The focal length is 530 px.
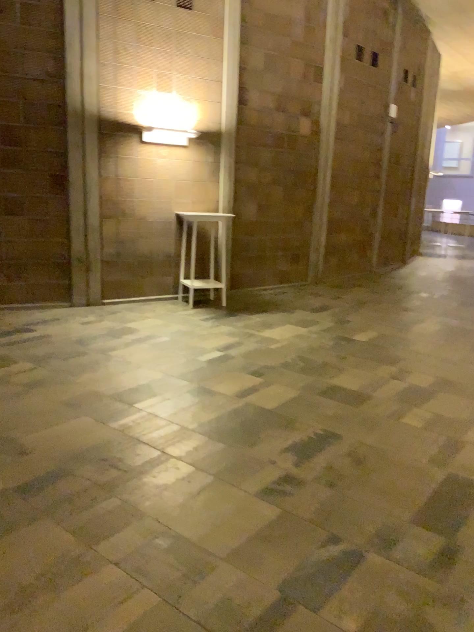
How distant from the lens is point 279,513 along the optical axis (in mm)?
2428

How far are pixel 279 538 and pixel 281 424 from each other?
1135 mm

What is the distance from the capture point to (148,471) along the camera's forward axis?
2.73 m

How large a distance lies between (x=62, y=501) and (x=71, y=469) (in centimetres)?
28

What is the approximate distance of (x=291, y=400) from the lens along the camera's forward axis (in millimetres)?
3754

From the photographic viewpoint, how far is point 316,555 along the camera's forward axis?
7.05 feet

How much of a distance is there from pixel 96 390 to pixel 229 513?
5.65ft

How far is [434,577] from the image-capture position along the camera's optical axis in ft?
6.77

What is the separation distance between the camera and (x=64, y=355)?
4.48 meters

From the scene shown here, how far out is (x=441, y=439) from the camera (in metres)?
3.24

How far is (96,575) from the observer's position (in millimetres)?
1996

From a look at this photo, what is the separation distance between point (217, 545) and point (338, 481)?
81cm

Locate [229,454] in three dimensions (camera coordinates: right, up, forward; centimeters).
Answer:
(-4, -82, 295)

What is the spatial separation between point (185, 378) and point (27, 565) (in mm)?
2177

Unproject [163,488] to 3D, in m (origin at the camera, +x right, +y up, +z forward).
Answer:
(-0.36, -0.88, 2.58)

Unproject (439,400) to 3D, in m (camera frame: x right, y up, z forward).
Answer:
(1.49, -0.67, 3.86)

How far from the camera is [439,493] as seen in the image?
2.64 metres
